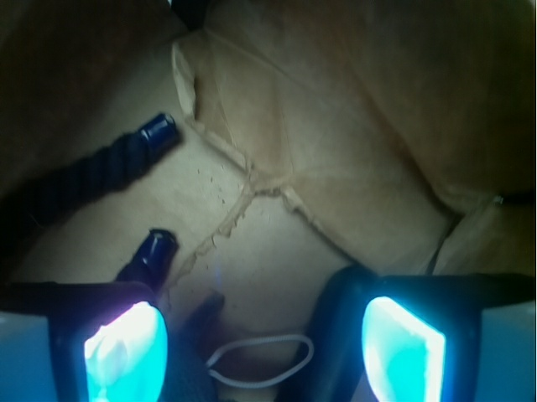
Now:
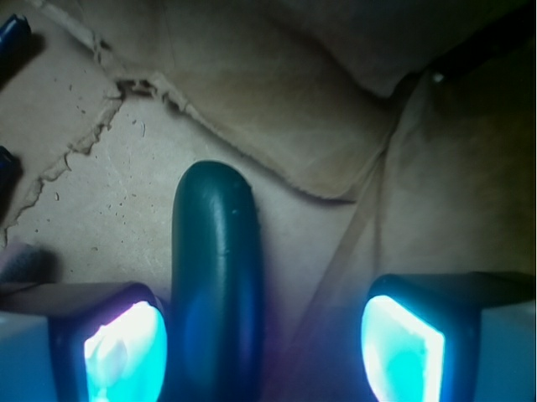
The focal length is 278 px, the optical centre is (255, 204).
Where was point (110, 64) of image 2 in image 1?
[255, 180]
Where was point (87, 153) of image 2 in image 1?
[228, 235]
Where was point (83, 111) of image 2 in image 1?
[223, 201]
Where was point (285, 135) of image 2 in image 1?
[377, 240]
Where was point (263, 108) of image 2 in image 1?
[361, 216]
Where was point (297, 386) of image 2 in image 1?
out of view
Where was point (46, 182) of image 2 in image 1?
[198, 256]
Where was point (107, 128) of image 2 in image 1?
[242, 217]
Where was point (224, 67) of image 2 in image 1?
[330, 173]
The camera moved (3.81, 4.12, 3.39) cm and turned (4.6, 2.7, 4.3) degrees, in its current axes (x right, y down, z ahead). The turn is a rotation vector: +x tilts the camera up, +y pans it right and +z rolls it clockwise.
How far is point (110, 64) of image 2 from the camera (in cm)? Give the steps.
Match in image 1: (255, 180)
Lens distortion: too large to triangulate
Depth by eye ≈ 8.2 cm
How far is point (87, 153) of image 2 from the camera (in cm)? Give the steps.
Match in image 1: (228, 235)
Lens distortion: small
Without the rotation = (228, 235) rotated by (-4.6, -2.7, -4.3) degrees = (218, 261)
Disparity in x = 218 − 87 = 131 px
Pixels from centre = 218 − 255 = -37 px
Depth = (focal length × move right − pixels from centre × move ahead) / disparity = (278 × 3.81 − (-37) × 3.39) / 131 = (1059.18 − (-125.43)) / 131 = 1184.61 / 131 = 9.0 cm
